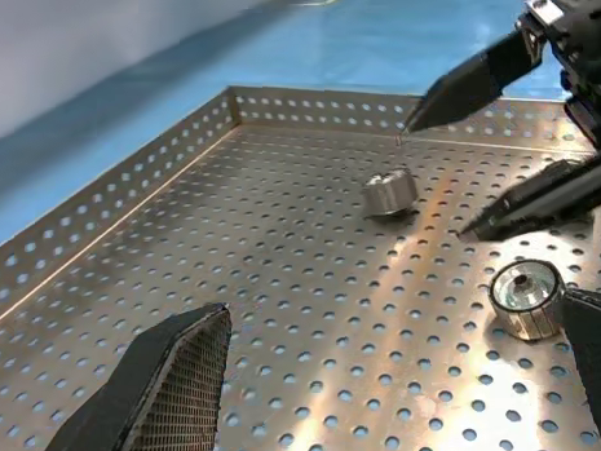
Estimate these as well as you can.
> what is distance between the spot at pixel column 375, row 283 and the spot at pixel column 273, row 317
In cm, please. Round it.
6 cm
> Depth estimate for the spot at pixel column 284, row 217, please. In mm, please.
373 mm
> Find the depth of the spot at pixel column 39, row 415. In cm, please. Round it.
27 cm
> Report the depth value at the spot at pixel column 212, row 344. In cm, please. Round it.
10 cm
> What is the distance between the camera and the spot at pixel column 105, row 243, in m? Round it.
0.39 m
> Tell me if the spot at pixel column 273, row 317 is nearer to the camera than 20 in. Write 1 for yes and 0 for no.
1
